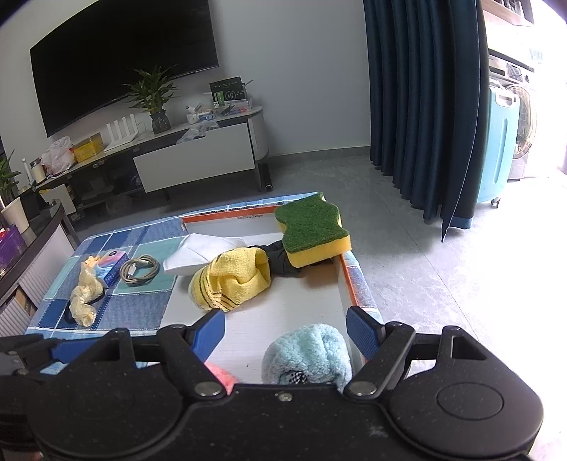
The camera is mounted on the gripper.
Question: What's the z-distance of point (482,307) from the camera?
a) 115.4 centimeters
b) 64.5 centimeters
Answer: b

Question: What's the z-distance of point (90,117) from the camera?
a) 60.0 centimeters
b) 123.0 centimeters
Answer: b

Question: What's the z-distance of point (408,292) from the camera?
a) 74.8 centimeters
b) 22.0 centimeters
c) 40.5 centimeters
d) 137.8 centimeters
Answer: a

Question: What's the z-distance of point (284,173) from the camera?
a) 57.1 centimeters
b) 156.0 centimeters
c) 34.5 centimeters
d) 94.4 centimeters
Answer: b

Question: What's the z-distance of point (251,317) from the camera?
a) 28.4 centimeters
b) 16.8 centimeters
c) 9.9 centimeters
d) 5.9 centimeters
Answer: a

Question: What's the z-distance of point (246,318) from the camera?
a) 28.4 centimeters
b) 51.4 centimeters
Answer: a

